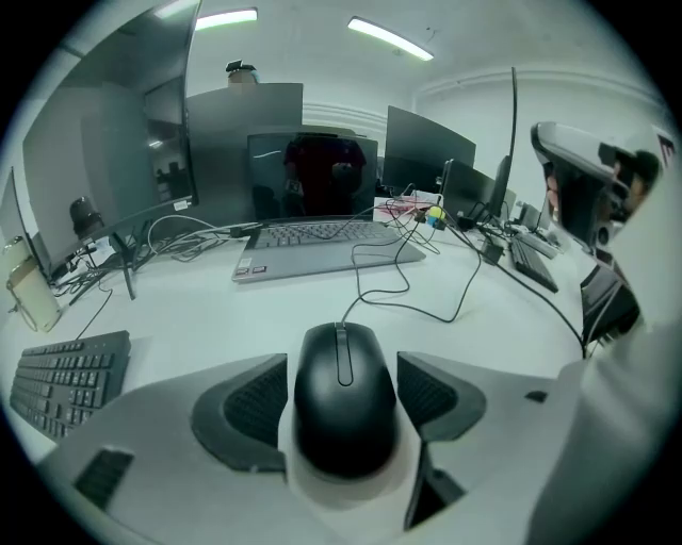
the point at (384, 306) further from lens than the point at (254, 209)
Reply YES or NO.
NO
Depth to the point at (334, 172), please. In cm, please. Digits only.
35.3
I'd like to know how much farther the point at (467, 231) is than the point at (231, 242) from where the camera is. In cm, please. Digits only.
9.0
